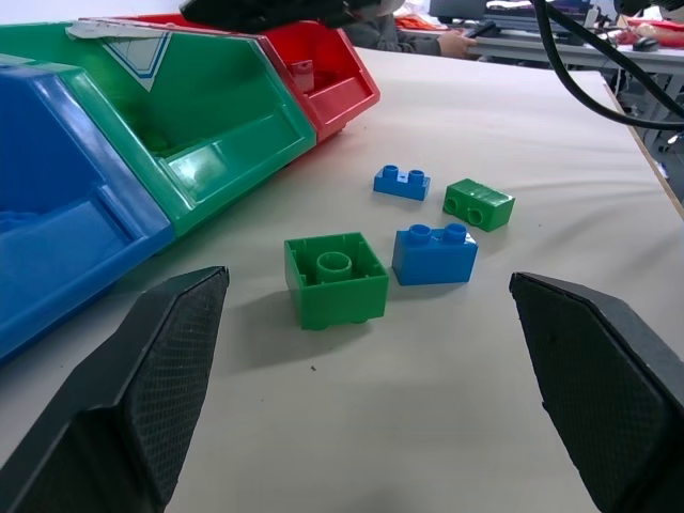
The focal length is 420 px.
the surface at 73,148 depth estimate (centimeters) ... 14.0
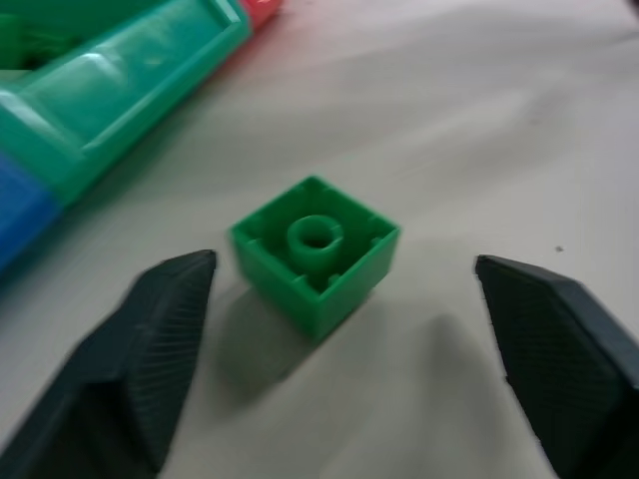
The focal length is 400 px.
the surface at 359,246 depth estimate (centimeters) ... 10.5
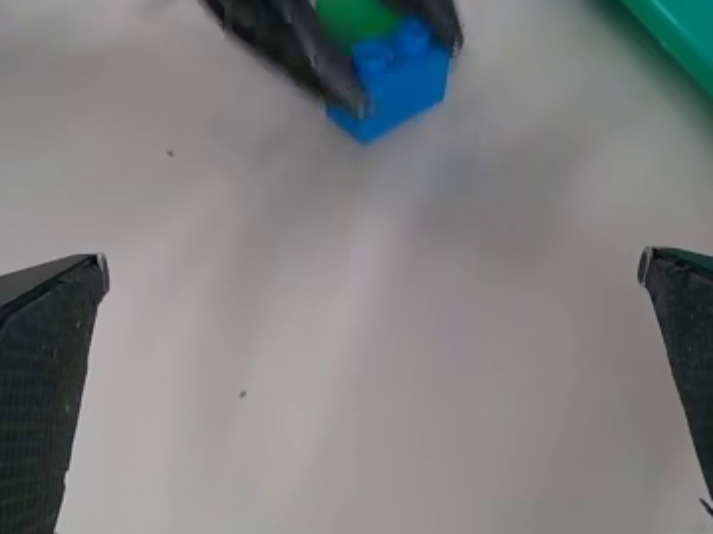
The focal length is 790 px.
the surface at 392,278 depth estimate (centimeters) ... 20.1
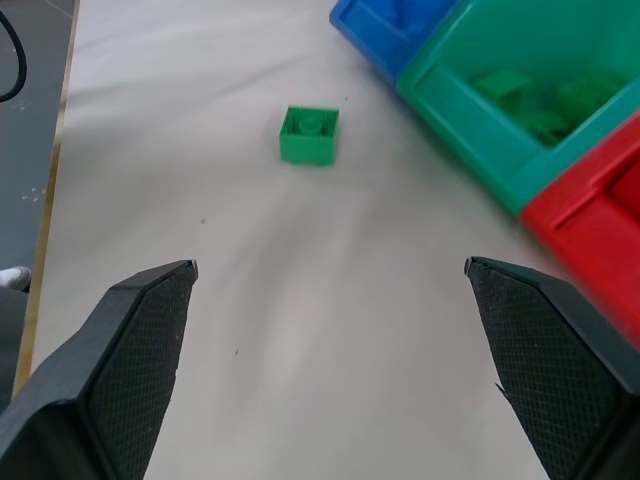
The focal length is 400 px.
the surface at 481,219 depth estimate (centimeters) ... 21.3
